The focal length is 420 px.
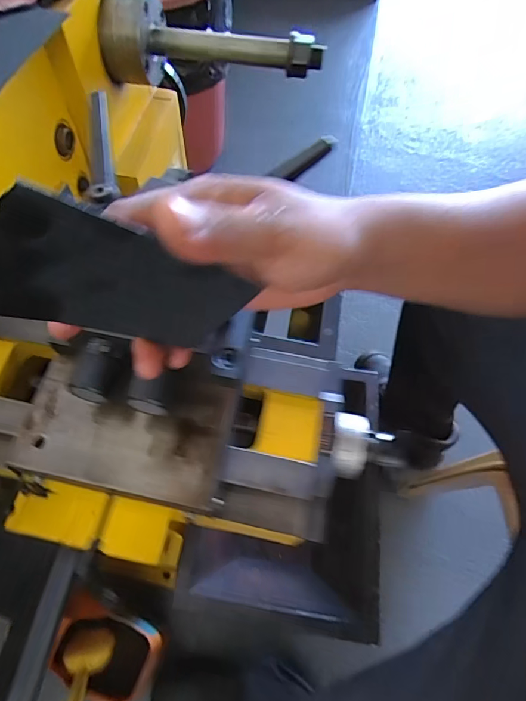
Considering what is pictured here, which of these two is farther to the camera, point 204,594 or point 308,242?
point 204,594

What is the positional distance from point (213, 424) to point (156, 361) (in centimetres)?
10.7

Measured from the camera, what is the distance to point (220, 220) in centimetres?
16.3

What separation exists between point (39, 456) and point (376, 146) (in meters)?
1.53

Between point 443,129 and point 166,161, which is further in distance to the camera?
point 443,129

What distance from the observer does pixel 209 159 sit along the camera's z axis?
1.48 meters

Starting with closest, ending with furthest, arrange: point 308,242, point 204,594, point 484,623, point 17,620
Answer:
1. point 308,242
2. point 484,623
3. point 17,620
4. point 204,594

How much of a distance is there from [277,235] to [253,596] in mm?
722

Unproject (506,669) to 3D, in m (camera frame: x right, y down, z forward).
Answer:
(0.185, 0.246, 0.336)

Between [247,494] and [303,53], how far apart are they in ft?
1.58

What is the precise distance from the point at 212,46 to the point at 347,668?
36.12 inches

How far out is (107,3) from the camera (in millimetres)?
476

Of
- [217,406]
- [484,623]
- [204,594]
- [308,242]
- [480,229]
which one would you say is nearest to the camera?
[308,242]

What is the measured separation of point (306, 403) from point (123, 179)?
1.307 ft

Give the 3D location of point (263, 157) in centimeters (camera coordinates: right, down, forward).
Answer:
(-0.6, -71.4, 156.1)

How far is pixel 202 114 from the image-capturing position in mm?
1279

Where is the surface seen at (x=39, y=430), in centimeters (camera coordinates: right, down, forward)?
(-16.7, 5.9, 30.1)

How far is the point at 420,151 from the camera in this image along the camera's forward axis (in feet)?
4.84

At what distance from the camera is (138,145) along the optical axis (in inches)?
25.47

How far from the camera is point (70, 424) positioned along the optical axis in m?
0.30

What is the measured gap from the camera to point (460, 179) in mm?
1410

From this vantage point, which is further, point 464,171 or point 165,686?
point 464,171

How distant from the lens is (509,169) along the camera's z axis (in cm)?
147.6
